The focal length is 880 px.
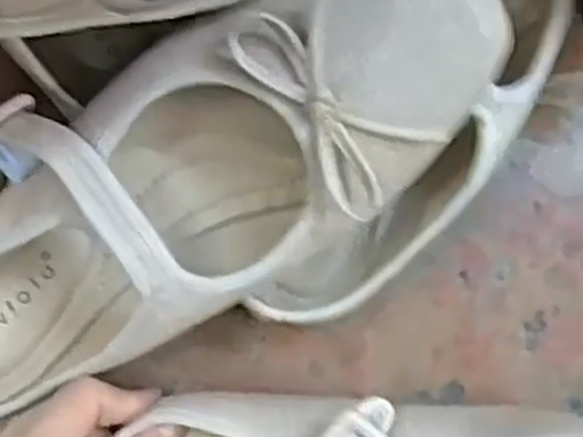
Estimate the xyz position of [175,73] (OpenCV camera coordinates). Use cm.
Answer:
(-3.9, -4.7, 28.8)

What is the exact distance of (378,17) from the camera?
0.919 ft

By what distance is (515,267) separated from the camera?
14.33 inches

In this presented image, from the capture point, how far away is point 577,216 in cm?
36.9

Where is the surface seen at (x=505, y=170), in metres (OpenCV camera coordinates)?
(0.086, -0.019, 0.371)

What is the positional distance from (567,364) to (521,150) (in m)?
0.088

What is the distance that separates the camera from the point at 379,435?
311 millimetres

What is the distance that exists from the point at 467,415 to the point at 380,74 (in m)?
0.133

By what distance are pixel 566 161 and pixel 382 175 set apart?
11.3 centimetres

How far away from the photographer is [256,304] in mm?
323

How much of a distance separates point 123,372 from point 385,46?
16.5 centimetres

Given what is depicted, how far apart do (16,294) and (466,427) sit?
17.4cm

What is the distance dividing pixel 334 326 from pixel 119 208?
111 millimetres

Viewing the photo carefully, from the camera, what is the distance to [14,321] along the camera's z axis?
0.326m

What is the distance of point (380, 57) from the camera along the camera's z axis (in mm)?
283

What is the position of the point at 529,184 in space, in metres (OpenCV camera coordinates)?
(0.095, -0.013, 0.371)

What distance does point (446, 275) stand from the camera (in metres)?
0.361

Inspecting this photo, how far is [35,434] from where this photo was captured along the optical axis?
0.286 metres
